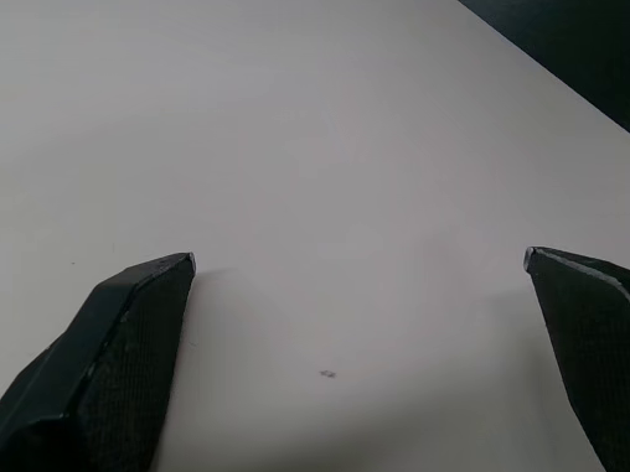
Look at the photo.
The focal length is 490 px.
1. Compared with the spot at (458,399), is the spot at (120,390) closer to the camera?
Yes
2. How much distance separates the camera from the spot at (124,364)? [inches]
Around 2.7 inches
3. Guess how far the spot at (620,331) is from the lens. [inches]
Around 2.8 inches
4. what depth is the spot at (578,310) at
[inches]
Around 3.2 inches
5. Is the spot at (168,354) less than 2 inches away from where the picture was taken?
No
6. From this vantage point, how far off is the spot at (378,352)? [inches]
Around 4.0 inches
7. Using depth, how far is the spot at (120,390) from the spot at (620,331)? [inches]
Around 2.8 inches
